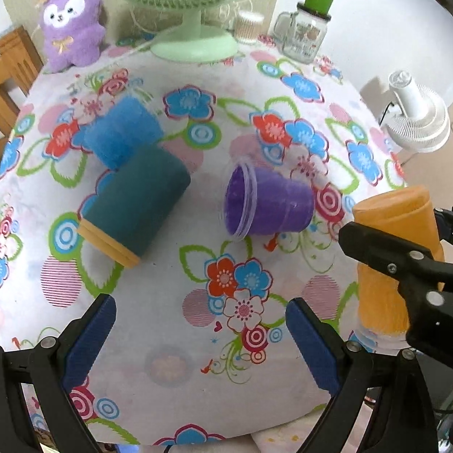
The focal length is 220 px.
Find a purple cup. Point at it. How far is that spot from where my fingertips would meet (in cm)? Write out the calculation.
Where the fingertips would meet: pixel (198, 291), depth ≈ 13.1 cm
Purple cup: pixel (266, 206), depth ≈ 17.4 cm
Ahead = object depth − fingertip depth = 17.4 − 13.1 = 4.3 cm
Right of the fingertips ≈ 5.5 cm
Down from the fingertips ≈ -5.7 cm
Total distance = √(ahead² + right² + down²) = √(4.3² + 5.5² + (-5.7)²) = 9.0 cm
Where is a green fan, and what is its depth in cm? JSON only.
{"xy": [194, 43], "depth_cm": 30.5}
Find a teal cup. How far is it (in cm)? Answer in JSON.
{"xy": [139, 203], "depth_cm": 18.3}
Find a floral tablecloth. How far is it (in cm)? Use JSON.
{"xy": [233, 362], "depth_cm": 19.8}
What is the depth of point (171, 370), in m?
0.193
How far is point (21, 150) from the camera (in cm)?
25.3
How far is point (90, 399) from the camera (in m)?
0.176
